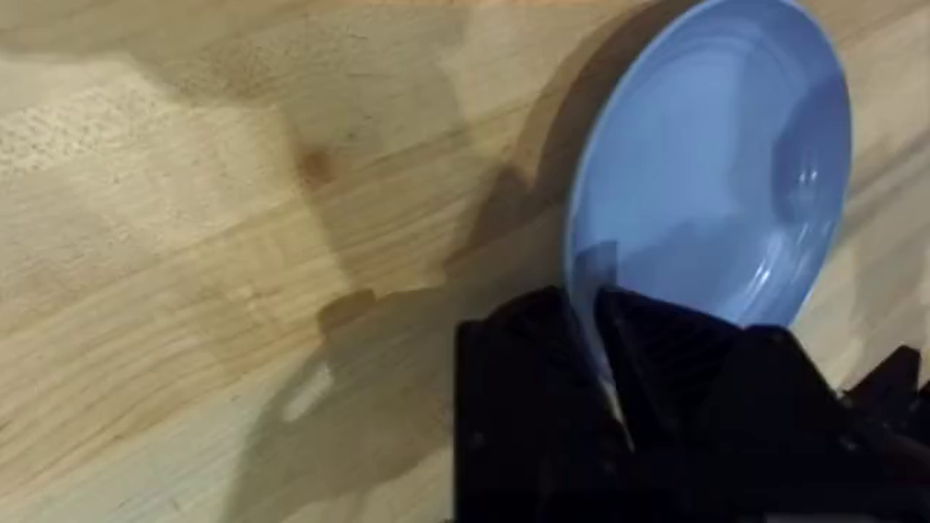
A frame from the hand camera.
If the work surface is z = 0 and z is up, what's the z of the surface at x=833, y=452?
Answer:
Approx. 0.130m
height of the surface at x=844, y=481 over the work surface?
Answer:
Approx. 0.134m
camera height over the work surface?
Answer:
Approx. 0.169m
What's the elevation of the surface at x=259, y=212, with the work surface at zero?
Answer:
Approx. 0.000m
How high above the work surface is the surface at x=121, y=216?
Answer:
Approx. 0.000m
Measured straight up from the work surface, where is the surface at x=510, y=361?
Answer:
Approx. 0.080m
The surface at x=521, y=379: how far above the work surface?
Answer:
Approx. 0.087m
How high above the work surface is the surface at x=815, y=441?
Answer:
Approx. 0.127m
